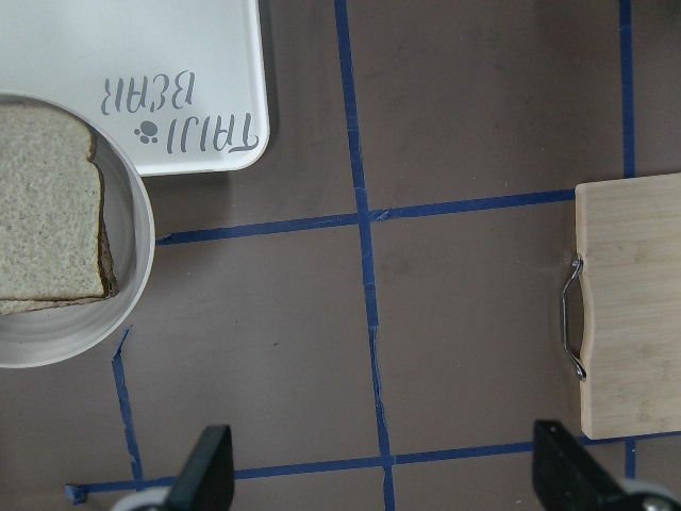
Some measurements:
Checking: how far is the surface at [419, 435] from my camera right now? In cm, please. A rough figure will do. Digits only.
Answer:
48
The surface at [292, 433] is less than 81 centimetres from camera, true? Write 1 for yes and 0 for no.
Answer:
1
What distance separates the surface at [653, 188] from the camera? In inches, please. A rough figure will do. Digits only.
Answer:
17
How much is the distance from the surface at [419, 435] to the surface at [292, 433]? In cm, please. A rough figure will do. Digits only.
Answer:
12
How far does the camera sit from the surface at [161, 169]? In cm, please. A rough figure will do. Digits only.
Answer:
43
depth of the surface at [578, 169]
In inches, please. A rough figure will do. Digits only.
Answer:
17
